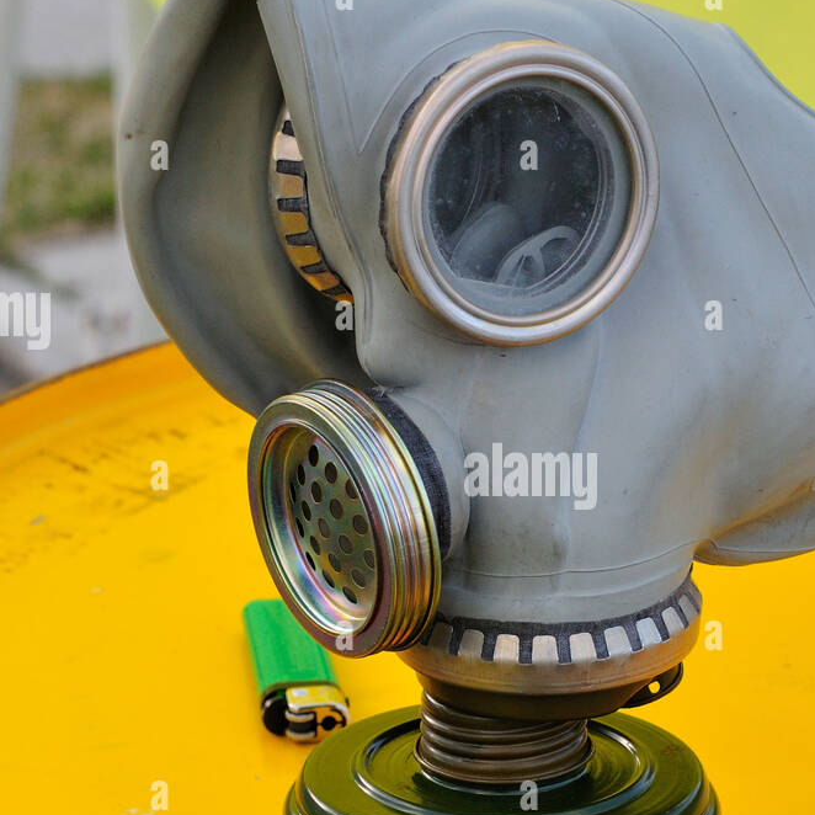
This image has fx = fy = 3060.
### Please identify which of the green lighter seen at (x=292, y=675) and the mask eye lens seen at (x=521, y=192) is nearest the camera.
the mask eye lens

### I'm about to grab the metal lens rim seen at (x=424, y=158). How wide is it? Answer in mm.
about 69 mm

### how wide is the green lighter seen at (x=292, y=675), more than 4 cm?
no

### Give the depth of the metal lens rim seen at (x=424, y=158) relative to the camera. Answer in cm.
about 69.0 cm

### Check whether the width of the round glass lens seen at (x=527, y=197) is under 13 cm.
yes

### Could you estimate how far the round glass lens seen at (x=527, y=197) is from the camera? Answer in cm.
about 71.6 cm

